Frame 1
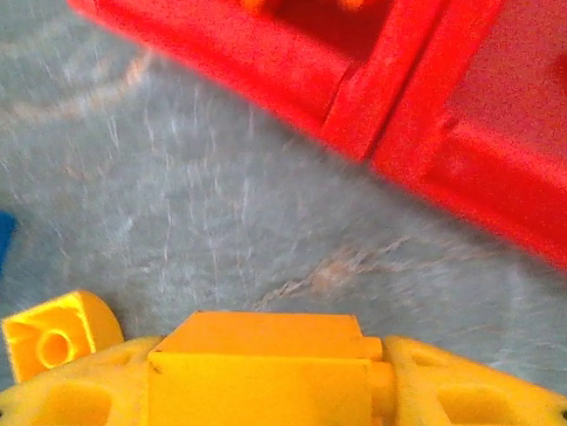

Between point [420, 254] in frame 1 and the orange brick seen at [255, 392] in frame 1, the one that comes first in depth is the orange brick seen at [255, 392] in frame 1.
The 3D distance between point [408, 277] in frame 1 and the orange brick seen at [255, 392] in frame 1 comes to 9.9cm.
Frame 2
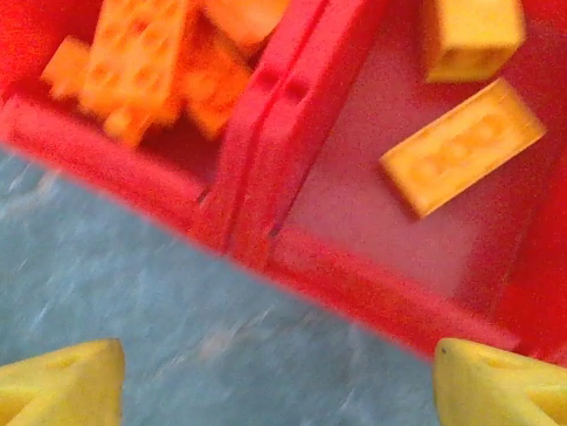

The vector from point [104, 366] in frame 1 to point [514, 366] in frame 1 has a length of 13.4cm.
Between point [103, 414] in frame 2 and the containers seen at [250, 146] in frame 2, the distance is 8.4cm.
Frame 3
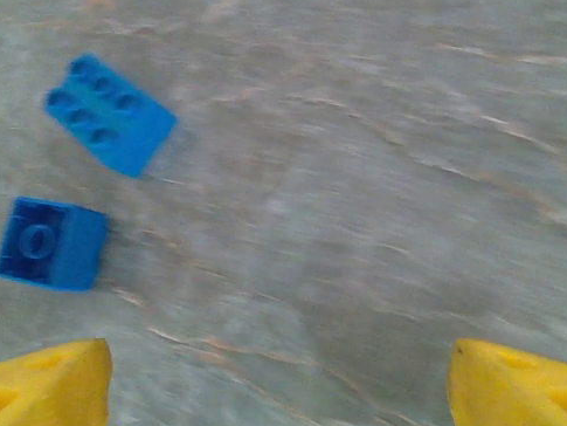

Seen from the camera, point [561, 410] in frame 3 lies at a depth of 6.6cm.
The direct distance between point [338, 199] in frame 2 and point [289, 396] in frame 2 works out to 8.8cm.
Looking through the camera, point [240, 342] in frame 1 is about 8.3cm away.
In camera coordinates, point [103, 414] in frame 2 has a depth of 8.4cm.
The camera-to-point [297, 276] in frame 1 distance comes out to 16.8cm.
